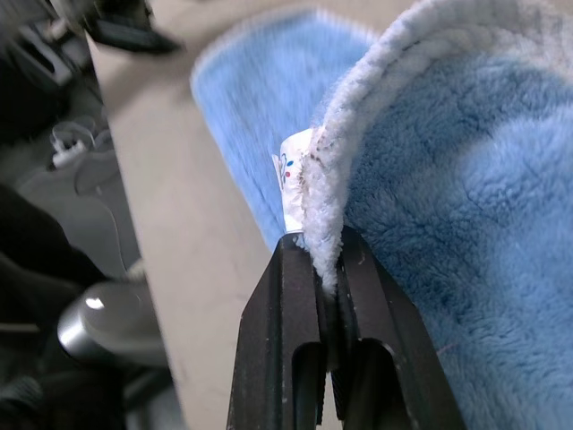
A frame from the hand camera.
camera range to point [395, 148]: 9cm
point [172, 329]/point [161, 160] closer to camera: point [172, 329]
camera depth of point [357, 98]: 7cm
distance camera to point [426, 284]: 9cm
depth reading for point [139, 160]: 25cm
